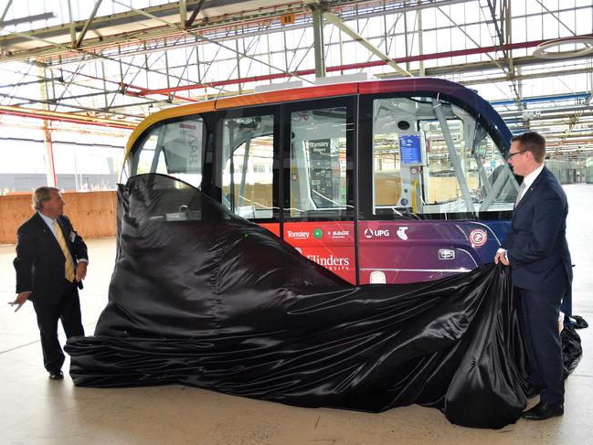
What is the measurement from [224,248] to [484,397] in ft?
7.18

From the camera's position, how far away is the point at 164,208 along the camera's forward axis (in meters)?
4.47

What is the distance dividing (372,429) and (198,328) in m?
1.52

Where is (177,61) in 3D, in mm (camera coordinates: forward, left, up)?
(25963, 6064, 8211)

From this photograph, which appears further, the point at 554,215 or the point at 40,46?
the point at 40,46

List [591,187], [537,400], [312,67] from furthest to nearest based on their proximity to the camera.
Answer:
[591,187]
[312,67]
[537,400]

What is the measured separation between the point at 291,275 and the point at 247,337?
0.59m

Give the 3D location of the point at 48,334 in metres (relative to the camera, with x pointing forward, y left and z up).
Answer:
(4.58, 2.23, -1.01)

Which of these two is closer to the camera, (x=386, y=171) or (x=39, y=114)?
(x=386, y=171)

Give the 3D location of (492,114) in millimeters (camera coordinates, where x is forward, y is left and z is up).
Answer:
(4576, -1767, 970)

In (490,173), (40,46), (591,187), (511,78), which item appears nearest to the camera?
(490,173)

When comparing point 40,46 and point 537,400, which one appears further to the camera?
point 40,46

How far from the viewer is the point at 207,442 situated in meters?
3.32

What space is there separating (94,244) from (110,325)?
12004 millimetres

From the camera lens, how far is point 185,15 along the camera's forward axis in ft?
30.6

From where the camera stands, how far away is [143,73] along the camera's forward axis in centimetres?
2596

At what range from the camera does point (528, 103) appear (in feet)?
70.9

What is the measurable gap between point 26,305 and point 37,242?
3.89 m

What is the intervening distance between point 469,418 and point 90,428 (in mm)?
2610

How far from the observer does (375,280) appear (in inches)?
188

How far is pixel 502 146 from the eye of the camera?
14.8 ft

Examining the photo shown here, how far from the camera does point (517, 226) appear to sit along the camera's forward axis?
3.40 metres

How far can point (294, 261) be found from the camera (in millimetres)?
4254
